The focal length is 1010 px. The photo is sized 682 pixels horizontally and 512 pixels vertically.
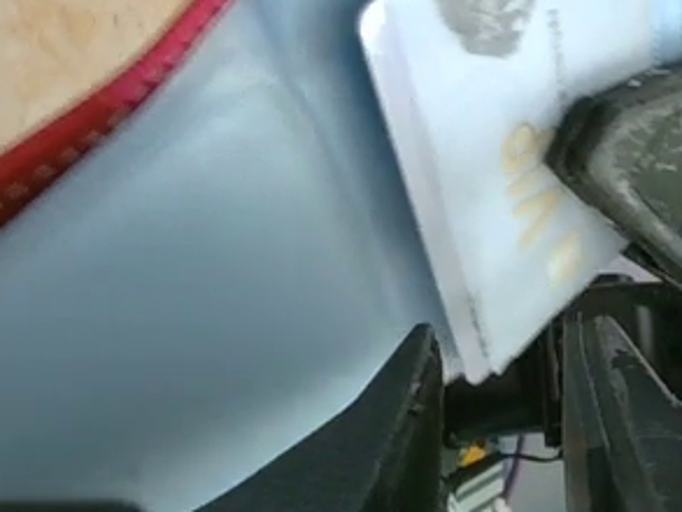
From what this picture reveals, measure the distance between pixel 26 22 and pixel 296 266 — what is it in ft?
0.889

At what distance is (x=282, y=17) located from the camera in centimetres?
11.9

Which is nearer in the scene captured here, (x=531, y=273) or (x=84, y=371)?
(x=84, y=371)

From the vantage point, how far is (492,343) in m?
0.178

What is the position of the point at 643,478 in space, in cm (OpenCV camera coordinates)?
(2.7, 2.0, 8.7)

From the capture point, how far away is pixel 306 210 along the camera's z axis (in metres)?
0.135

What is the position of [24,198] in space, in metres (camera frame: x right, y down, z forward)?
(-0.033, -0.006, 0.115)

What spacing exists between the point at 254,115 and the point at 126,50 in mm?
307

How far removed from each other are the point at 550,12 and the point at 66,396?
3.26 inches

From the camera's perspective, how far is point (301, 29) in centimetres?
12.1

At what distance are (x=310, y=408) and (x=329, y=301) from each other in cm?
1.8

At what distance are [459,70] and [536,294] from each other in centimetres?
5.8

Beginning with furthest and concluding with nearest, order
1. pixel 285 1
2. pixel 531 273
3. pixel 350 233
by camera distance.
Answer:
1. pixel 531 273
2. pixel 350 233
3. pixel 285 1

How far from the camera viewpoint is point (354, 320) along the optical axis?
5.96 inches

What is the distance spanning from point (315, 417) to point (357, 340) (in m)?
0.013

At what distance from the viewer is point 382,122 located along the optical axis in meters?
0.135

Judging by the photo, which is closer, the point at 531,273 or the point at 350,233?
the point at 350,233

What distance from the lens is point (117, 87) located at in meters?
0.113

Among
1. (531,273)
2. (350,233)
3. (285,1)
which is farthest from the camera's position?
(531,273)

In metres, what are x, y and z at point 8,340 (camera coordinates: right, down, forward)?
(-0.036, 0.009, 0.118)

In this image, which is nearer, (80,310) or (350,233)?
(80,310)

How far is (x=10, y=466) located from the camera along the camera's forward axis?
4.95 inches

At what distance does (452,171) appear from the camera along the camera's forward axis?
0.485 ft
